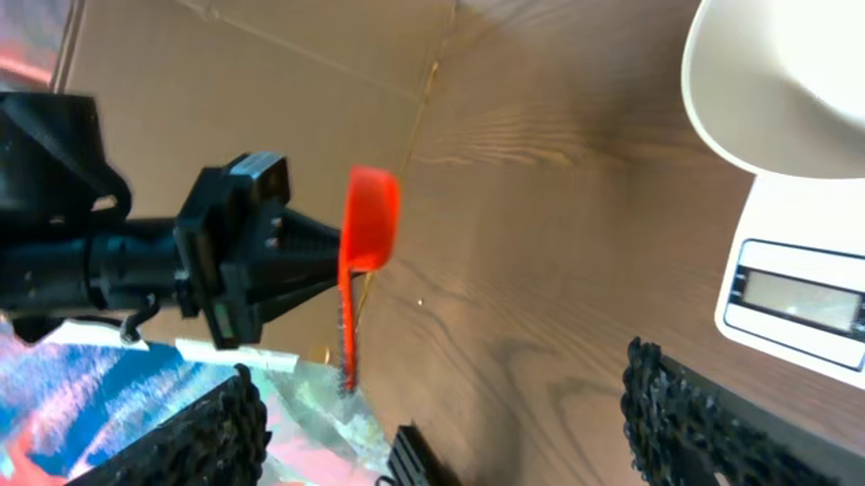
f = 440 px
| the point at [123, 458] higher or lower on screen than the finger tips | Lower |
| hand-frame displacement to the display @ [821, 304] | Right 20 centimeters, then down 5 centimeters, then forward 12 centimeters |
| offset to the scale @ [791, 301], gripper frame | Right 20 centimeters, then down 6 centimeters, then forward 13 centimeters |
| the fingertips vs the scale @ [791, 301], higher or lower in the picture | Lower |
